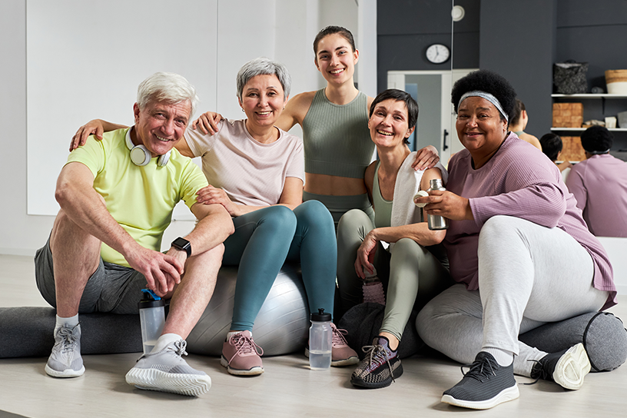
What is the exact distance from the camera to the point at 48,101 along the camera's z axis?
5.38m

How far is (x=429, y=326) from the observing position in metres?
1.94

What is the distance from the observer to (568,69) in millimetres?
4463

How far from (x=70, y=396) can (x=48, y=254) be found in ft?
1.54

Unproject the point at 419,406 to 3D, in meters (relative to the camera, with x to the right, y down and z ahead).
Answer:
(0.29, 0.54, 1.52)

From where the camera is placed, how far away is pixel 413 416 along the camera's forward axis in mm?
1442

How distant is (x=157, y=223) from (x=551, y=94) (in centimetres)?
367

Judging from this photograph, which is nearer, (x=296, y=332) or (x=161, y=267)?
(x=161, y=267)

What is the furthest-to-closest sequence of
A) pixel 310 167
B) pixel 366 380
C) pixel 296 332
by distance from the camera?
pixel 310 167, pixel 296 332, pixel 366 380

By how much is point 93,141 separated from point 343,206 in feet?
3.70

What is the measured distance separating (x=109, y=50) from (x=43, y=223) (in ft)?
6.02

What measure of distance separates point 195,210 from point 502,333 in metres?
1.05

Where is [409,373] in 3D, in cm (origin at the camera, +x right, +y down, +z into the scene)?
(32, 55, 185)

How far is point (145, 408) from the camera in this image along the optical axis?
1.46 m

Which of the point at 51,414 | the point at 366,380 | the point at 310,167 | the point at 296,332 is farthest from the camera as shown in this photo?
the point at 310,167

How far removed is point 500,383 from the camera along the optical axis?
59.7 inches

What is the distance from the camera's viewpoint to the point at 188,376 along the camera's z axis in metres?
1.49

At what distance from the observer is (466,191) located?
197 centimetres

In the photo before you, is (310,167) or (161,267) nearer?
(161,267)

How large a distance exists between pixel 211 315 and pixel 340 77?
1.22m

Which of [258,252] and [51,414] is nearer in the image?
[51,414]

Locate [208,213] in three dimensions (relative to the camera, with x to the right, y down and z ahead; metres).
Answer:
(-0.35, 0.02, 1.84)

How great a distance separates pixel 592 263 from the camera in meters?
1.75
